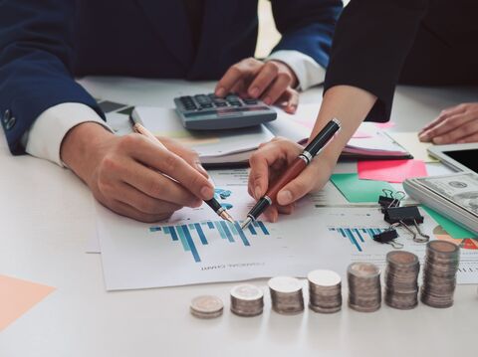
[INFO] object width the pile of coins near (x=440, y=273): 0.03 m
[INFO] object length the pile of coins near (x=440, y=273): 0.06 m
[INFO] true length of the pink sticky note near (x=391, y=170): 0.07 m
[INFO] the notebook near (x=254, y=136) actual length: 0.35 m
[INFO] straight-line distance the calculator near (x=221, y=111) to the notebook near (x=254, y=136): 0.05 m
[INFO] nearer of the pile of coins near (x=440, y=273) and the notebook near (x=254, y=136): the pile of coins
